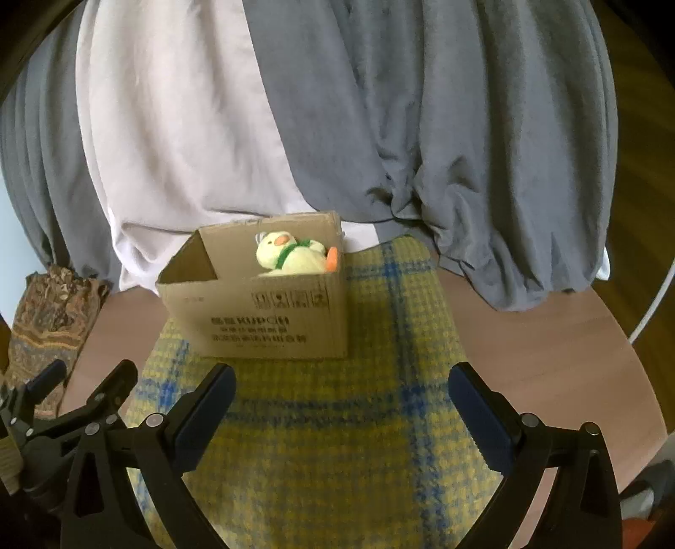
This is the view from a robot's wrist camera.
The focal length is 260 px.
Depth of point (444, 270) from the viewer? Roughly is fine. ~49 cm
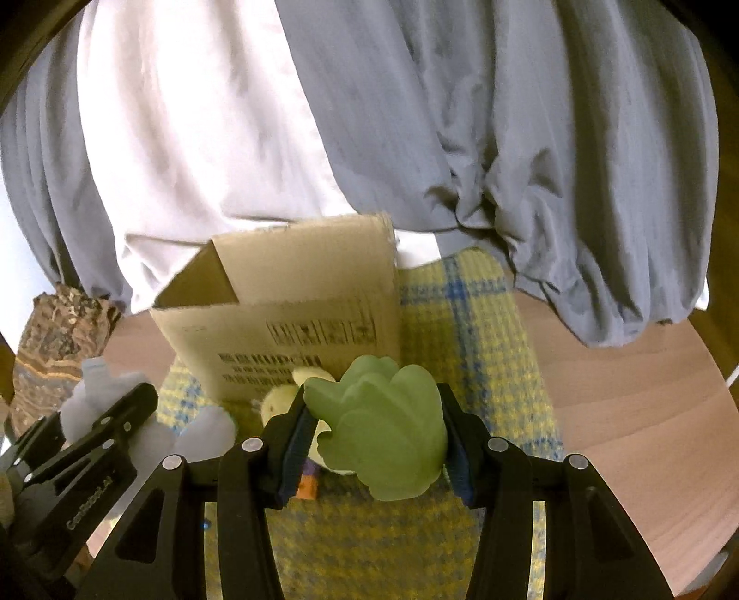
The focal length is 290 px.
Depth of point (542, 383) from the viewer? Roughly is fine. ~28 cm
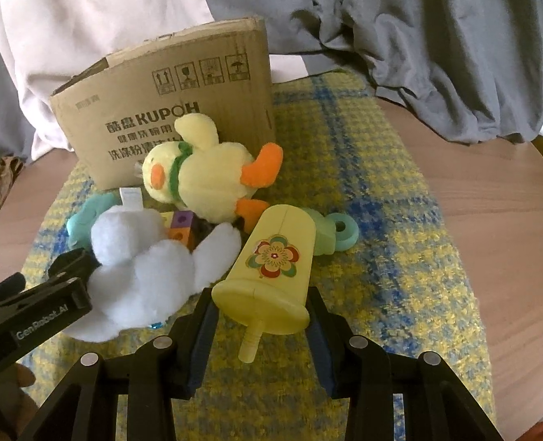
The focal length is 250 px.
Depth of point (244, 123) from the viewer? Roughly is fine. ~22 cm
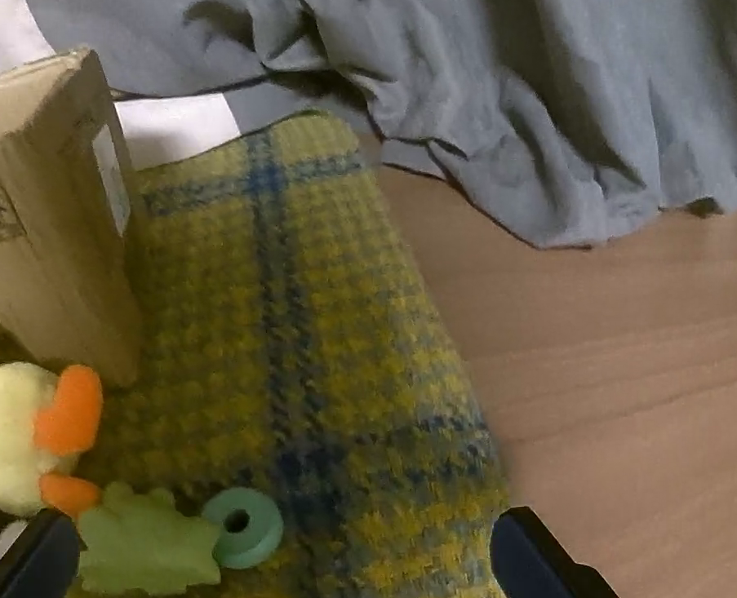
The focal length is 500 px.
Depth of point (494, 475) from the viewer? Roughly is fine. ~21 cm
